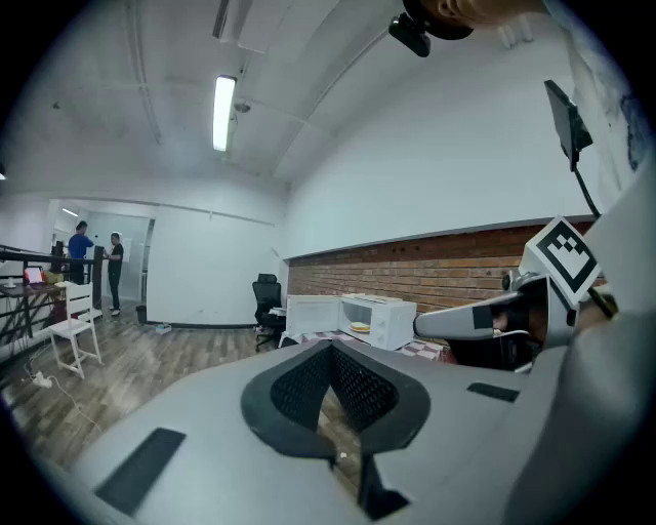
distance from camera to the microwave @ (380, 319) (feet) ... 2.4
distance from camera to the surface at (314, 223) (feet) ... 6.6
distance from camera to the surface at (186, 308) (feet) ... 6.8
distance from camera to the surface at (259, 223) (feet) ... 9.5
distance from camera to the surface at (189, 246) (feet) ... 7.1
distance from camera to the surface at (270, 180) (feet) ... 9.9
the surface at (234, 253) z distance from camera (feet) ... 8.6
